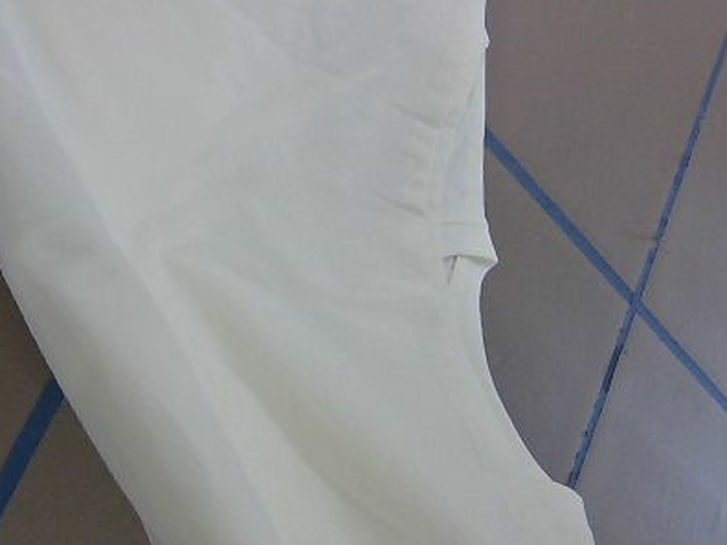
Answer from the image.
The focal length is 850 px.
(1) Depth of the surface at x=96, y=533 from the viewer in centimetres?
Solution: ~36 cm
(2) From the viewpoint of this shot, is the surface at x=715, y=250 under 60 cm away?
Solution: nope
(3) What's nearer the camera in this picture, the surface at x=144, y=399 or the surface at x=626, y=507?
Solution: the surface at x=144, y=399
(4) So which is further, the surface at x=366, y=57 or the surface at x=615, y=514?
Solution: the surface at x=615, y=514
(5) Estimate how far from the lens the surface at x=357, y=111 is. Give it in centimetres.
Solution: ~44 cm
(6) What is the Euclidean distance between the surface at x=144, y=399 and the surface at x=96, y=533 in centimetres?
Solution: ~11 cm
